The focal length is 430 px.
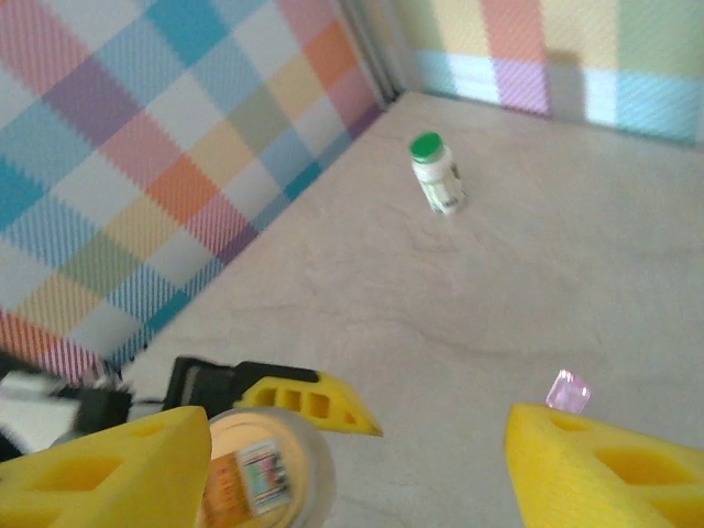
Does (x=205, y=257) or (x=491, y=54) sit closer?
(x=491, y=54)

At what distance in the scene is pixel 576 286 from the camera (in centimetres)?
44.6

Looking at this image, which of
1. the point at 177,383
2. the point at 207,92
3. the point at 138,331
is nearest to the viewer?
the point at 177,383

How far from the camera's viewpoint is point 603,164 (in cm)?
51.7

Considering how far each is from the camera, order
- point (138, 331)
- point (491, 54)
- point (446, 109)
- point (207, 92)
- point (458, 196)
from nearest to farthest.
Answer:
point (458, 196) → point (491, 54) → point (207, 92) → point (446, 109) → point (138, 331)

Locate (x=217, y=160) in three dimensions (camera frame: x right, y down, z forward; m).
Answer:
(-0.216, -0.176, 0.718)

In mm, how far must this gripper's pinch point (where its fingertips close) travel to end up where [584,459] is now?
45

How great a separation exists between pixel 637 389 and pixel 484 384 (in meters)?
0.129

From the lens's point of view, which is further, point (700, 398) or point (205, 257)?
point (205, 257)

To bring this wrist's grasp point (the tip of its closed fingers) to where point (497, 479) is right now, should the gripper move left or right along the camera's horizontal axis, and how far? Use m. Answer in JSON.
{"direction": "right", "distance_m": 0.131}

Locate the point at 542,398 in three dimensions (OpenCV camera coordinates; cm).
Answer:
(18.2, 12.4, 39.9)

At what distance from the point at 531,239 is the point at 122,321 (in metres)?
0.659

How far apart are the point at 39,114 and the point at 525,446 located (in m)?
0.679

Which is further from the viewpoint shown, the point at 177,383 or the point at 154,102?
the point at 154,102

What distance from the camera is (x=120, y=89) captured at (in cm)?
59.4

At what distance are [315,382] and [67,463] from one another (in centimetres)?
13.2

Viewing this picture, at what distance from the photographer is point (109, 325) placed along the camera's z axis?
72.9cm

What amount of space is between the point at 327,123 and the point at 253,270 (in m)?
0.318

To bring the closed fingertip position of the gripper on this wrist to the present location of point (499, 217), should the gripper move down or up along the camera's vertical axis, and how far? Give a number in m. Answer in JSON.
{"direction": "up", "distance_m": 0.096}

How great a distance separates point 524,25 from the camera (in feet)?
1.739

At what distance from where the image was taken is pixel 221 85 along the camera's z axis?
671mm

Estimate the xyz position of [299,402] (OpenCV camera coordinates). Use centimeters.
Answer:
(-2.2, 6.3, 19.8)

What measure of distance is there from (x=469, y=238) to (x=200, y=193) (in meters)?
0.448

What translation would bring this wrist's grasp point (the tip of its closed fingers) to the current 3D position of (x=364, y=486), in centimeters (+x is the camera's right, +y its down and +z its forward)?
(1.6, 18.4, 33.3)

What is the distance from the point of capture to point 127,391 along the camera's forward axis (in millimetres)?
155

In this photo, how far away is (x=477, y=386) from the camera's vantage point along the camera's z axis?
1.417ft

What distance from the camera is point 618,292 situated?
42.3 cm
